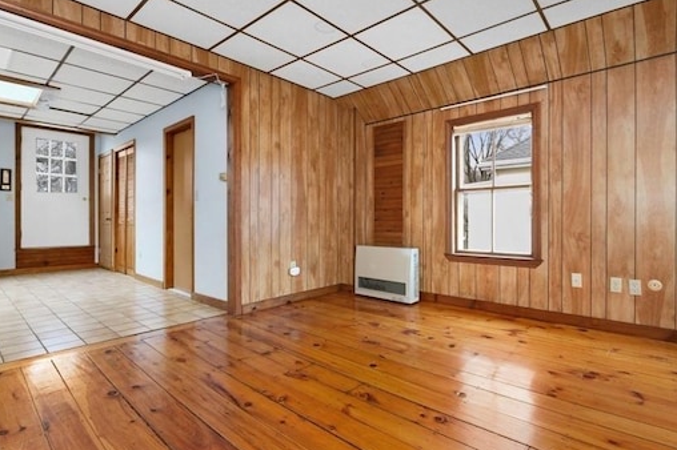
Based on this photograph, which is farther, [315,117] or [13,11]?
[315,117]

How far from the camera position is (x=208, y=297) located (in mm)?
4126

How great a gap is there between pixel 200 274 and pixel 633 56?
467 centimetres

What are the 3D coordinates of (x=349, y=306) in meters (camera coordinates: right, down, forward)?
(0.14, 0.91, 3.97)

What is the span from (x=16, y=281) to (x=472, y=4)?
7.19 meters

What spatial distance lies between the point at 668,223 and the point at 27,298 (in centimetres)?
663

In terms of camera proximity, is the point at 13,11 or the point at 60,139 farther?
the point at 60,139

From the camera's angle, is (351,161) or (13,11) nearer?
(13,11)

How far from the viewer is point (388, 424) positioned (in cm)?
166

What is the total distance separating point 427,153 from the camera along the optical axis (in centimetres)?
419

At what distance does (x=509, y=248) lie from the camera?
384cm

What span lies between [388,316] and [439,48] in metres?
2.59

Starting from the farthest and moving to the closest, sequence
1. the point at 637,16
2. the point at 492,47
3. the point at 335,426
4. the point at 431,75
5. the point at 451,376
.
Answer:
1. the point at 431,75
2. the point at 492,47
3. the point at 637,16
4. the point at 451,376
5. the point at 335,426

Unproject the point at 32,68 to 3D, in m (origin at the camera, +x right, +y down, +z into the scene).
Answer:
(-3.16, -1.63, 3.95)

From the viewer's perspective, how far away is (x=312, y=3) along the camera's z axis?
2.65 metres

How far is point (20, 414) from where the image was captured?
185cm

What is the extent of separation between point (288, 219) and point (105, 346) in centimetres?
207

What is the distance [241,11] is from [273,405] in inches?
108

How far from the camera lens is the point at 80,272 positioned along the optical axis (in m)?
6.77

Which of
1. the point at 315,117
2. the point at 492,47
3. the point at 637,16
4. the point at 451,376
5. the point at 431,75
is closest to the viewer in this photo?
the point at 451,376

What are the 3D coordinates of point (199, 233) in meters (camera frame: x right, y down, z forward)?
(-1.61, 0.10, 4.31)

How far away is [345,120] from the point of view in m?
4.85

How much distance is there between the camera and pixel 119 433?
1.65m
